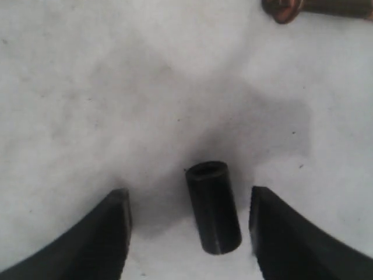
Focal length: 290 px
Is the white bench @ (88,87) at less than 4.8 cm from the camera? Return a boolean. false
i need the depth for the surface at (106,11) 11 cm
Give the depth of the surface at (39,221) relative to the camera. 12 cm
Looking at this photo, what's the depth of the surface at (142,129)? 12 cm
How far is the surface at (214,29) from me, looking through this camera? 12 cm
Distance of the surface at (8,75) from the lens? 11 cm
